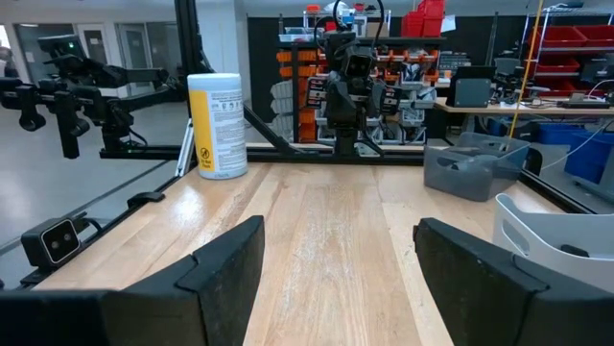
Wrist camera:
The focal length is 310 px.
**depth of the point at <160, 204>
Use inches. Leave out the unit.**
21.8

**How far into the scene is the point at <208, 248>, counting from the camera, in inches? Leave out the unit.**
3.1

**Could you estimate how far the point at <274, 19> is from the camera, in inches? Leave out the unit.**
180.0

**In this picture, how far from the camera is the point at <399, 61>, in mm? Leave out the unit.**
2248

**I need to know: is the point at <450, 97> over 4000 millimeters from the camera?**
no

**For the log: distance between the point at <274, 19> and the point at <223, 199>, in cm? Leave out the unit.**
464.7

